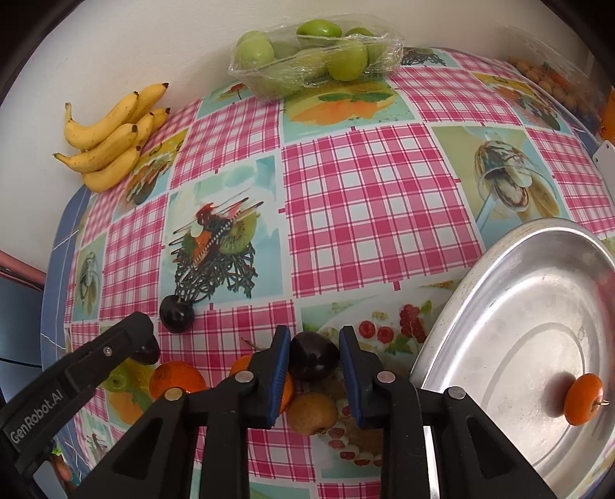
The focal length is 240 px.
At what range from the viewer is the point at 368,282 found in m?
0.134

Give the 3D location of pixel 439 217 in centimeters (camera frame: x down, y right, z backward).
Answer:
(-3.5, 8.2, -13.5)

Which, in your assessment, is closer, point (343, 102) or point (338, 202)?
point (338, 202)

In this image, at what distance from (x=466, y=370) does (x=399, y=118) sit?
19.3cm

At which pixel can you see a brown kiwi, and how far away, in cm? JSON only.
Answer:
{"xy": [314, 412], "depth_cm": 10.2}

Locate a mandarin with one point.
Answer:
(286, 390)

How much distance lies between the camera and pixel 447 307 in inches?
3.56

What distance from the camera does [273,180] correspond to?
17.0 centimetres

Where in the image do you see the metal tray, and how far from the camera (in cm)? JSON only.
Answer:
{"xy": [481, 303], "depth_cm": 10.2}

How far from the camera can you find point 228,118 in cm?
22.1

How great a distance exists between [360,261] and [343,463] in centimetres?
12.7

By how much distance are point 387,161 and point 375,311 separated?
10.7cm

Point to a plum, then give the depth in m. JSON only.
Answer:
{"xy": [176, 313], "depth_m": 0.141}

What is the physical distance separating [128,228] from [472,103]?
0.394m

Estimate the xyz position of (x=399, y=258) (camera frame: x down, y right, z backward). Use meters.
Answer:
(-0.007, 0.052, -0.134)

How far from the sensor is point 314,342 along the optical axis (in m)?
0.118

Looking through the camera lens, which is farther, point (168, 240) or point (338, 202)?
point (168, 240)

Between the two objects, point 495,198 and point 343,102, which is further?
point 343,102

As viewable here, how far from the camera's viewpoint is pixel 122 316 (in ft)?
0.586

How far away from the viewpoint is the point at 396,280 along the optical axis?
131 millimetres

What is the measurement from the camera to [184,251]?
0.175m
